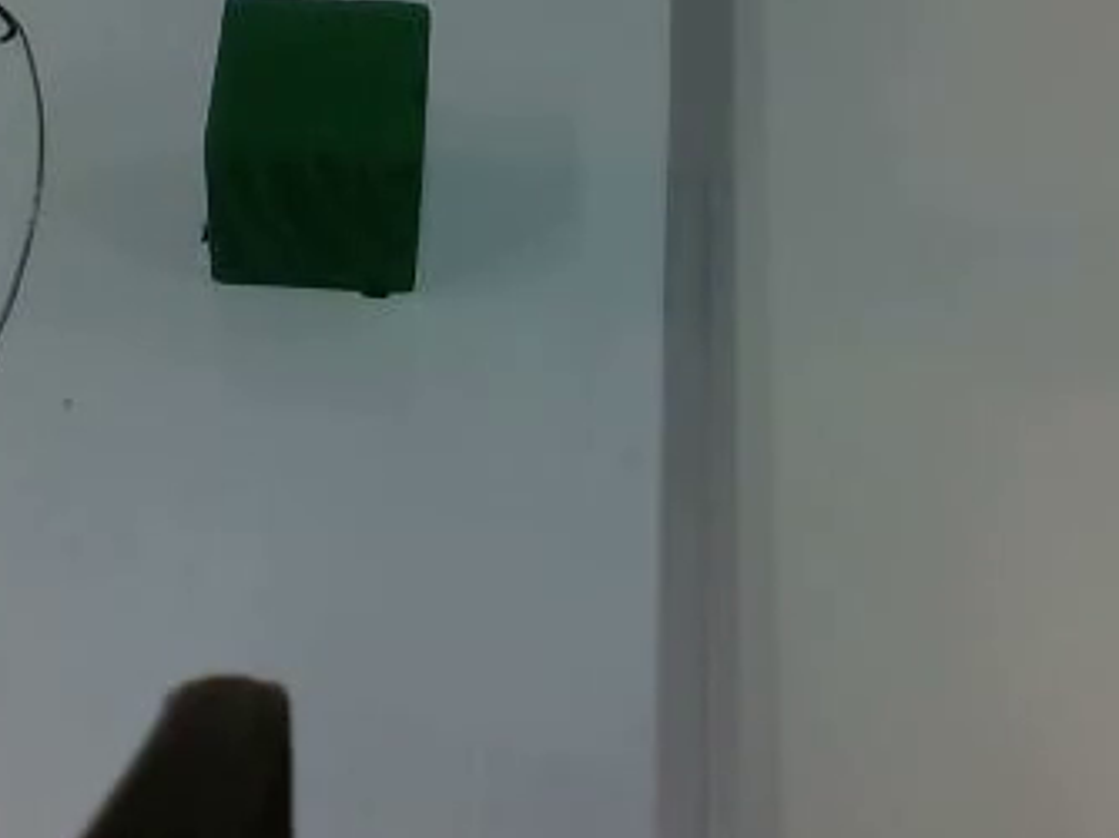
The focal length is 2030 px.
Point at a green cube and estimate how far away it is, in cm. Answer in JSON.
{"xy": [316, 145], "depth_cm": 44.7}
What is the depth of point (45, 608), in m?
0.428
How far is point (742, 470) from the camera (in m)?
0.453
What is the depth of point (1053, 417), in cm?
46.5
